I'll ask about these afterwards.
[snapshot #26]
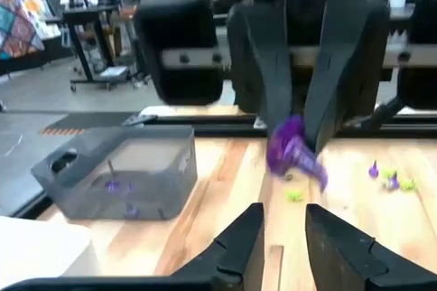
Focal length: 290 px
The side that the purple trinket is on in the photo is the right.
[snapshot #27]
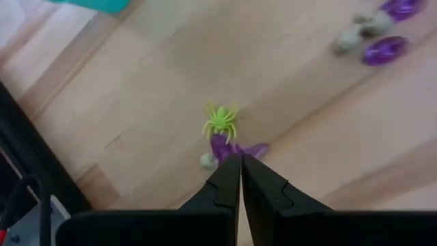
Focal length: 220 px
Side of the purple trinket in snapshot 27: right.
